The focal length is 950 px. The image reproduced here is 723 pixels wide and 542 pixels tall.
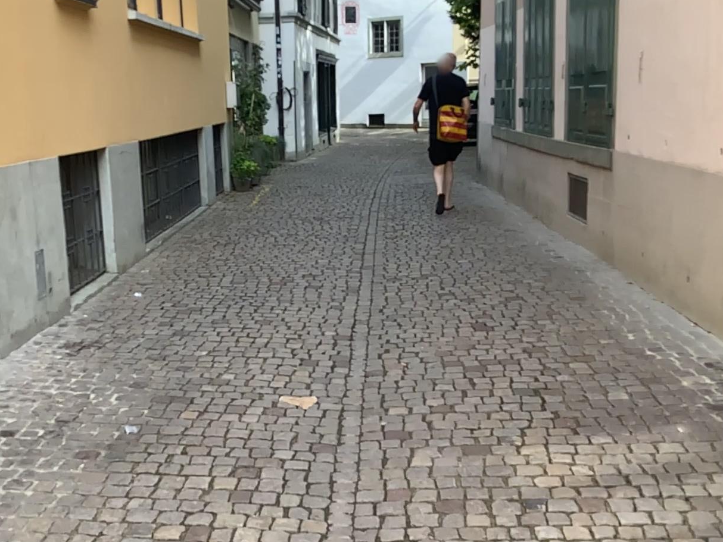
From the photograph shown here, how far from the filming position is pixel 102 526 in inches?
125

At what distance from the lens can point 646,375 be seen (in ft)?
15.4

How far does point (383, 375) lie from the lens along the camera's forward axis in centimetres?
487

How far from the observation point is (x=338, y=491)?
3501 millimetres

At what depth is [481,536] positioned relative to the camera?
10.3 feet

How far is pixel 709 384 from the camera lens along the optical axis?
4.53 meters

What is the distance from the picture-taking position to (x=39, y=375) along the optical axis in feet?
15.6

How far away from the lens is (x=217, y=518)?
327cm

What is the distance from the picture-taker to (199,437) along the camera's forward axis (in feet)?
13.1
